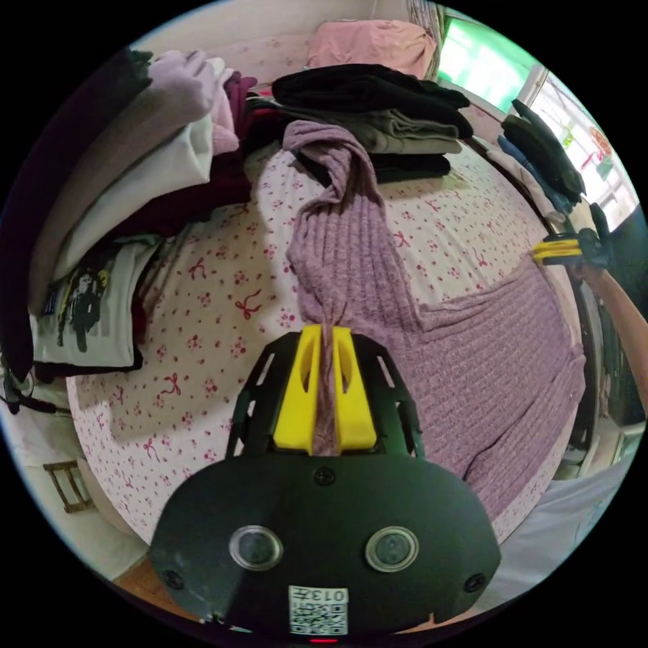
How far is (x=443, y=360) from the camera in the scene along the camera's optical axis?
0.531ft

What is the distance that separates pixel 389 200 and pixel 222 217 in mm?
215

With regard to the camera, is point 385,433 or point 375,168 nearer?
point 385,433

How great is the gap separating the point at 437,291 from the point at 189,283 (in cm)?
27.0

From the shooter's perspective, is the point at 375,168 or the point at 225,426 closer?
the point at 225,426

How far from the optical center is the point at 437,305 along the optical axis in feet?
0.57

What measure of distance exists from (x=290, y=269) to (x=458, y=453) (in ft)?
0.85

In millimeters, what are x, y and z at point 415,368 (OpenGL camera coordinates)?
(79, -35, -157)

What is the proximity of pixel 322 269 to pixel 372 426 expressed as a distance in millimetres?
140

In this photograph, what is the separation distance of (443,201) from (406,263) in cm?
15.7

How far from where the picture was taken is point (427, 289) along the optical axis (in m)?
0.18

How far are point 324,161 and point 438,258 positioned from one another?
6.97 inches

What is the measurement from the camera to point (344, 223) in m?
0.19

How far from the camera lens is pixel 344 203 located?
7.70 inches

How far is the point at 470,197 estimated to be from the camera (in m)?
0.23

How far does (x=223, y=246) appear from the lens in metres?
0.18

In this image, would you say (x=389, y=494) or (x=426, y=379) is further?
(x=426, y=379)

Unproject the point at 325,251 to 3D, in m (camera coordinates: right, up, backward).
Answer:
(-0.002, 0.079, -0.184)

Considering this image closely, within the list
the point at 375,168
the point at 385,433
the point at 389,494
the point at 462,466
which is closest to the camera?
the point at 389,494

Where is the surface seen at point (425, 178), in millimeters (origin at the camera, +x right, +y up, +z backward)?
(163, 249, -230)

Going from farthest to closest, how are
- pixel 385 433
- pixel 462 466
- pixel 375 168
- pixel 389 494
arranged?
1. pixel 375 168
2. pixel 462 466
3. pixel 385 433
4. pixel 389 494

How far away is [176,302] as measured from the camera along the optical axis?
167 millimetres

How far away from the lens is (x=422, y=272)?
18.7 centimetres
